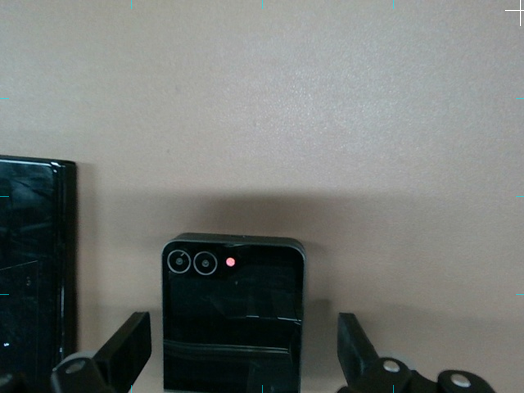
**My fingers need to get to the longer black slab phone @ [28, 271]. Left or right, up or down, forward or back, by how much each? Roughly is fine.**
About 12 centimetres left, 2 centimetres up and 1 centimetre forward.

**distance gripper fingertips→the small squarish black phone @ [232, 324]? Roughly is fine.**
1 centimetre in a straight line.

